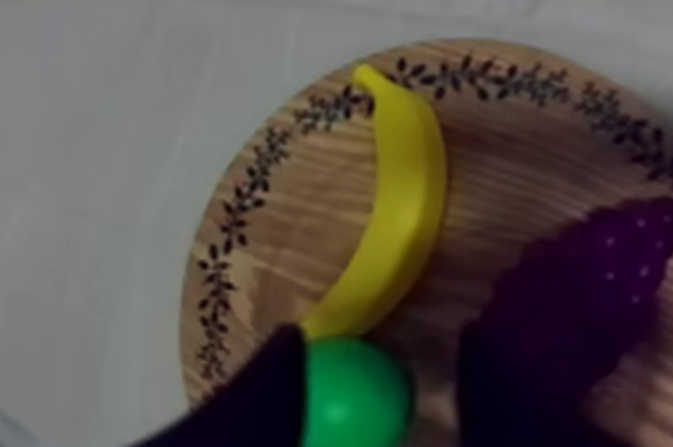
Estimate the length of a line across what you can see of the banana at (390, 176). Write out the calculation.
Physical size ≈ 12.1 cm
Edges: (357, 334), (409, 91)
Size in the image = √((409 − 357)² + (334 − 91)²) = 249 px
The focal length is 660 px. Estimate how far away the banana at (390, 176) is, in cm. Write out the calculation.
Distance = focal length × physical size / size in the image = 660 × 12.1 / 249 = 32.1 cm
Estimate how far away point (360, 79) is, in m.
0.337
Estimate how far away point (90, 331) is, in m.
0.398
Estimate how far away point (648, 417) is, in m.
0.289
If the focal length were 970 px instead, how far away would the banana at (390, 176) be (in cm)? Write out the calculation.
Distance = focal length × physical size / size in the image = 970 × 12.1 / 249 = 47.1 cm
